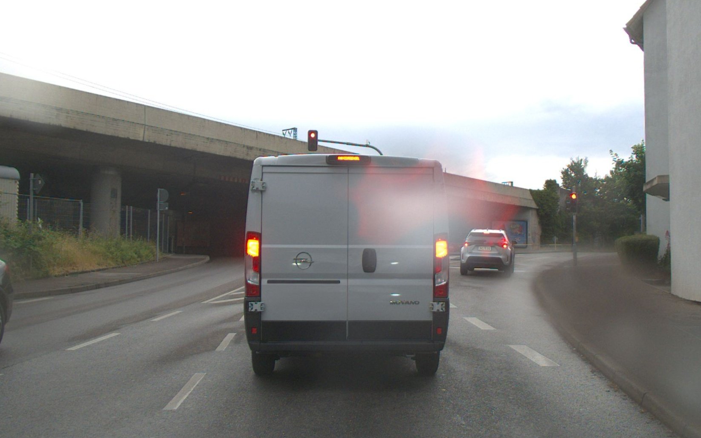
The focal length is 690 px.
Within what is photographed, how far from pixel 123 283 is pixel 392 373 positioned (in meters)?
15.6

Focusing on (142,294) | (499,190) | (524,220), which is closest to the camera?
(142,294)

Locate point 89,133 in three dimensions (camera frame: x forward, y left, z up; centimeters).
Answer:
(3365, 1263, 395)

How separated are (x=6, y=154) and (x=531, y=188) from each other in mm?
51283

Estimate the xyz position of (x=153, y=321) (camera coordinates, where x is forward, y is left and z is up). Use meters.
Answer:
(11.99, 3.41, -1.69)

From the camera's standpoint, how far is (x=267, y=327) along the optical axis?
6.61 m

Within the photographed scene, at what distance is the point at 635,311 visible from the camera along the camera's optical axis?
466 inches

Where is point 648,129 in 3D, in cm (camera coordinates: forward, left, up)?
(2642, -1154, 331)

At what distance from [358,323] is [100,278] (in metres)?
16.6

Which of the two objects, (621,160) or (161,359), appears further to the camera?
(621,160)

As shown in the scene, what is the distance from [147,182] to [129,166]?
28.0ft

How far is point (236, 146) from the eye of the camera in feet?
130

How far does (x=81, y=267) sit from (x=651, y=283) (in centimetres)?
1756

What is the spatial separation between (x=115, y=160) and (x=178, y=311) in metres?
25.4

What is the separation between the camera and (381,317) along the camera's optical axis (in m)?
6.70

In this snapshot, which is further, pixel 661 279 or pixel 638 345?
pixel 661 279

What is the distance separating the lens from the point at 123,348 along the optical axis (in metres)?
9.15

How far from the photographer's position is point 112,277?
21235 mm

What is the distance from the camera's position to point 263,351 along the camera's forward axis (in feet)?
21.4

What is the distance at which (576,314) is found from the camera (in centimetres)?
1163

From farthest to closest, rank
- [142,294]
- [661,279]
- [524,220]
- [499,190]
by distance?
1. [524,220]
2. [499,190]
3. [661,279]
4. [142,294]

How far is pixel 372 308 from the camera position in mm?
6674

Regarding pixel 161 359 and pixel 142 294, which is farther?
pixel 142 294
